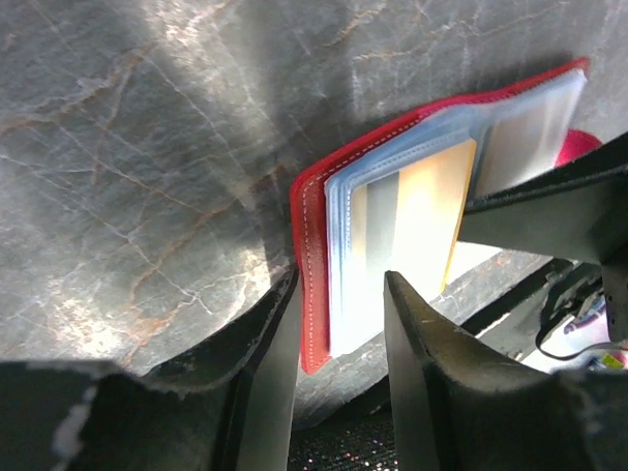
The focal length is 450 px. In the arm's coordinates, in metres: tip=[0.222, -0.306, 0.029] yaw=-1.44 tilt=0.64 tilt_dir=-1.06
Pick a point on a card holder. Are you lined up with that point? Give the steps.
Card holder: pixel (306, 192)
Going straight down, the gripper lands at: (328, 264)
Gap right in the image ~ -0.003 m
Gap up in the image ~ 0.027 m
Image right, in the arm's axes = (cos(yaw), sin(yaw)) = (cos(-1.44), sin(-1.44)) = (0.130, -0.991)
Image up, in the arm's axes = (-sin(yaw), cos(yaw)) = (0.991, 0.130)
Move = gap right * image right + gap up * image up = -0.003 * (0.130, -0.991) + 0.027 * (0.991, 0.130) = (0.026, 0.006) m
Target = tip + move = (0.222, -0.306) + (0.026, 0.006) = (0.248, -0.300) m
Distance to move = sqrt(0.026**2 + 0.006**2) = 0.027 m
Lined up (within 0.02 m)? 0.027 >= 0.02, so no
